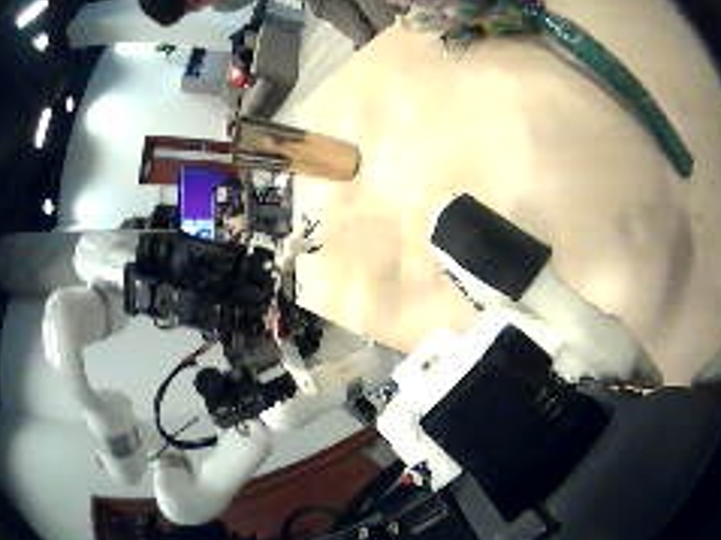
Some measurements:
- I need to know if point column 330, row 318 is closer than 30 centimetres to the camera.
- No.
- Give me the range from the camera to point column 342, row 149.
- 46.9 centimetres.
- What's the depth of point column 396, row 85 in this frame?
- 39.8 centimetres.
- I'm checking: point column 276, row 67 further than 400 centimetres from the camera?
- No.
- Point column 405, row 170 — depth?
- 41.6 centimetres.
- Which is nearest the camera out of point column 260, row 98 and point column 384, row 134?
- Point column 384, row 134.
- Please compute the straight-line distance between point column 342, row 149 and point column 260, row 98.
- 304.9 centimetres.
